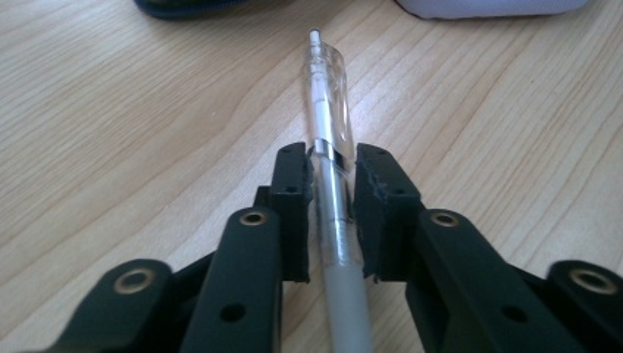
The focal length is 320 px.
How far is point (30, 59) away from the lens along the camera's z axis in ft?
0.429

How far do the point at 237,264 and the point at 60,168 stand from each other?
94 millimetres

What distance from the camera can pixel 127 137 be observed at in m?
0.119

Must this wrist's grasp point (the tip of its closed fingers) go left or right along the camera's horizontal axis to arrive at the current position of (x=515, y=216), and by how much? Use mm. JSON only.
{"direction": "right", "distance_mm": 62}

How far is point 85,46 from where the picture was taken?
0.135 m

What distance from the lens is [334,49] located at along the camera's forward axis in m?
0.135

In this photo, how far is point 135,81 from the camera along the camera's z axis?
129 millimetres

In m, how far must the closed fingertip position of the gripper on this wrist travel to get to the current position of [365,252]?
0.029

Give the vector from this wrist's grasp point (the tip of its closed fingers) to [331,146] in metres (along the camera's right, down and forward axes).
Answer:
(-0.004, -0.016, -0.009)

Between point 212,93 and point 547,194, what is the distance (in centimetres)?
13.3

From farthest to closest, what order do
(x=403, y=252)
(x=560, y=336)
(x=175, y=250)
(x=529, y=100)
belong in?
(x=529, y=100) → (x=175, y=250) → (x=403, y=252) → (x=560, y=336)

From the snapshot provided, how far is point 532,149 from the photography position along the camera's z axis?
12.2cm

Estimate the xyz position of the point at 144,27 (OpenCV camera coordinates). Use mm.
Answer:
(-73, -66, 140)

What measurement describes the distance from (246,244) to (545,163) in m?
0.118

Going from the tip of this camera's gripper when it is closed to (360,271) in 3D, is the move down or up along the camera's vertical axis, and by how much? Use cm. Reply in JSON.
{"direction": "down", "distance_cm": 2.0}

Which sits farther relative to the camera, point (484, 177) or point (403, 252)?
point (484, 177)

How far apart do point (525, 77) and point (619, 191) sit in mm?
56

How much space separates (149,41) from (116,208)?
7.5 centimetres

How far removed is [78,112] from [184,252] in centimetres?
7.2

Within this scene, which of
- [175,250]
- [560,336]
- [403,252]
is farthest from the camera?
[175,250]

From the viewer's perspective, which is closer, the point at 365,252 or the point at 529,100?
the point at 365,252

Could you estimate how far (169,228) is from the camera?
10.6 cm

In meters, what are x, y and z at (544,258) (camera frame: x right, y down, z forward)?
(0.079, 0.028, 0.106)

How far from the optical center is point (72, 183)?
111 millimetres

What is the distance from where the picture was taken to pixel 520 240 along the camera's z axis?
0.108 meters

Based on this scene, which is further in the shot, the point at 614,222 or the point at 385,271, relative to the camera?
the point at 614,222

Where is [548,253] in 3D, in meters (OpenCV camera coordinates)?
(0.081, 0.026, 0.107)
